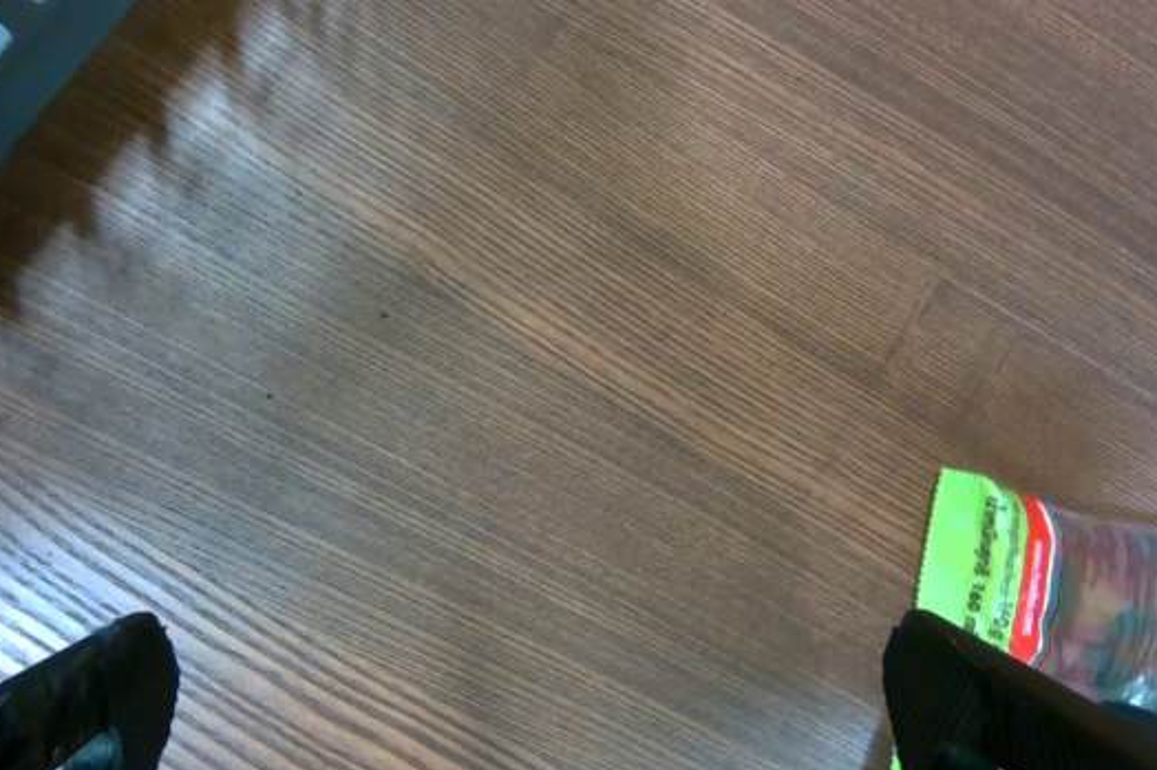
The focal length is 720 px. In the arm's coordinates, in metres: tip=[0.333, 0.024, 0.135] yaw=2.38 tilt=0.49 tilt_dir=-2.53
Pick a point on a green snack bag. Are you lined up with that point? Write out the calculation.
Green snack bag: at (1089, 594)
Where the gripper would land: (485, 509)
Offset right in the image: about 0.226 m
Offset up in the image: about -0.033 m
Image right, in the arm's axes = (cos(yaw), sin(yaw)) = (cos(2.38), sin(2.38)) = (-0.724, 0.690)
Image up, in the arm's axes = (-sin(yaw), cos(yaw)) = (-0.690, -0.724)
Move = offset right * image right + offset up * image up = 0.226 * (-0.724, 0.690) + (-0.033) * (-0.690, -0.724) = (-0.141, 0.180) m
New position = tip + move = (0.333, 0.024) + (-0.141, 0.180) = (0.192, 0.204) m
Distance to move = sqrt((-0.141)^2 + 0.180^2) = 0.229 m
Lined up (within 0.02 m)? 0.229 >= 0.02, so no
